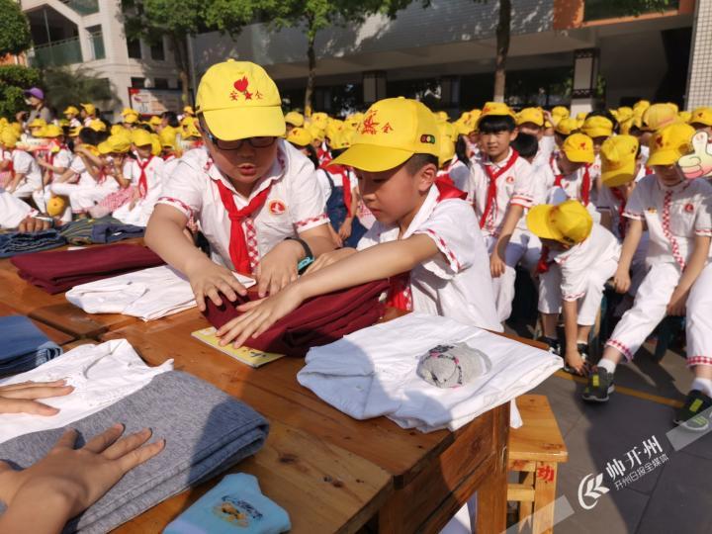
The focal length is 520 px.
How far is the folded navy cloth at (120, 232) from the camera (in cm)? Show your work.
Endpoints: (91, 233), (144, 230)
Actual span ≈ 29.4 cm
Apparent span = √((144 − 91)² + (233 − 230)²) = 53 px
Depth = focal length × actual span ÷ apparent span = 520 × 29.4 ÷ 53 = 288.5 cm
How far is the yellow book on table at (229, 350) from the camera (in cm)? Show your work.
Endpoints: (194, 331), (270, 362)
Actual span ≈ 21.6 cm
Apparent span = √((270 − 194)² + (362 − 331)²) = 82 px
Depth = focal length × actual span ÷ apparent span = 520 × 21.6 ÷ 82 = 137.0 cm
